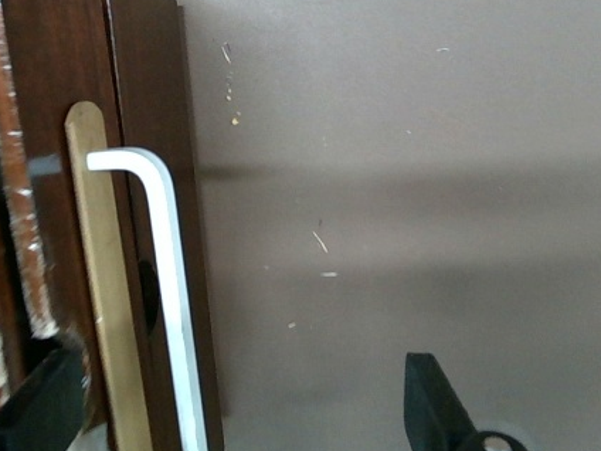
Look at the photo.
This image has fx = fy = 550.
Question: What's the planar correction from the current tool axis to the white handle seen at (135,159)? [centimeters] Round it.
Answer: left 5 cm, then up 6 cm

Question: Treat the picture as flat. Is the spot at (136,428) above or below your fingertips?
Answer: below

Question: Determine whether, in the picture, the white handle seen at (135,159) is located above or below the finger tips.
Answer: above

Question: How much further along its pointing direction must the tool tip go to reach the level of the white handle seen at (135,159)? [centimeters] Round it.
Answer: 6 cm

